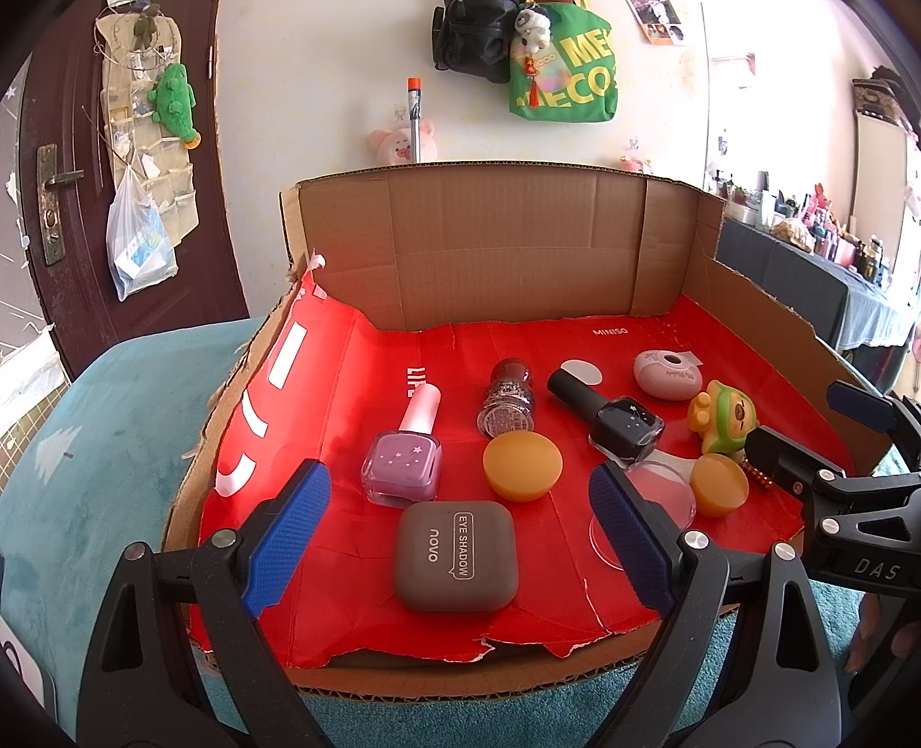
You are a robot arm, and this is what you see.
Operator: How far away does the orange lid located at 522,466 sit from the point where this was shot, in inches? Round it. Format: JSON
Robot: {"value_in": 6}
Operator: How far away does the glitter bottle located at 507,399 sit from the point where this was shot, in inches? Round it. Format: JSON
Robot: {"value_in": 7}
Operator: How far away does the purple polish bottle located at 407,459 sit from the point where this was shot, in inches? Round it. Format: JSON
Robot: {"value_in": 6}
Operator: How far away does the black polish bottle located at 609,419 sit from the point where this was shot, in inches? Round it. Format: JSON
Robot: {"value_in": 7}
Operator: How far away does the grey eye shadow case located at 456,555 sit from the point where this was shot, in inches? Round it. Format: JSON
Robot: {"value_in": 5}
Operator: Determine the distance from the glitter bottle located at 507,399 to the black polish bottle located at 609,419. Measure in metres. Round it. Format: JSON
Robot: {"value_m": 0.06}
